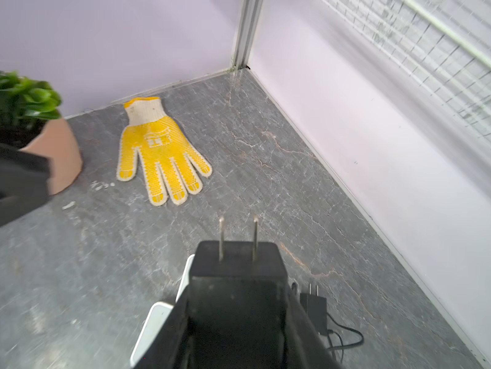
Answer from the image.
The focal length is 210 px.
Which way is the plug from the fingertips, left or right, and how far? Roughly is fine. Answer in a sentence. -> Taken left-right from the claw, the plug is located 126 millimeters right.
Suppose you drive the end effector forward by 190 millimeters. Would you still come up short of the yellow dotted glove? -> yes
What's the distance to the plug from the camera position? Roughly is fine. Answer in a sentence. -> Seen from the camera, the plug lies at a depth of 320 millimeters.
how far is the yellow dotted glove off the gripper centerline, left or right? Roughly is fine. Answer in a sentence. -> The TCP must translate sideways to align with the yellow dotted glove, by 155 millimeters left.
